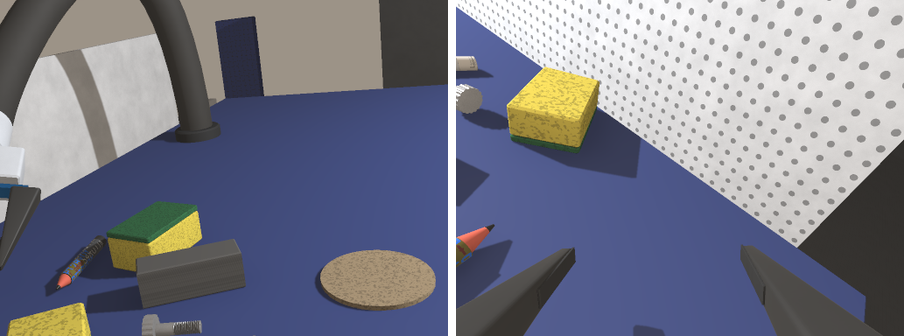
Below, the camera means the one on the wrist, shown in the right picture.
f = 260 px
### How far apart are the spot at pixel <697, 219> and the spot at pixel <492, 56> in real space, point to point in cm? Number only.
32.2

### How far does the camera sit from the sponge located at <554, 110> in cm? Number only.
21.7

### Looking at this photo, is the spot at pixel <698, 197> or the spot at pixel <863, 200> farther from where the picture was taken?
spot at pixel <863, 200>

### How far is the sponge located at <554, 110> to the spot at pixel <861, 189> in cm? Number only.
245.7

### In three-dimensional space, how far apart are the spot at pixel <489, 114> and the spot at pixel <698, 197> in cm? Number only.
20.8

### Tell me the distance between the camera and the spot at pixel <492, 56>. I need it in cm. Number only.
32.6

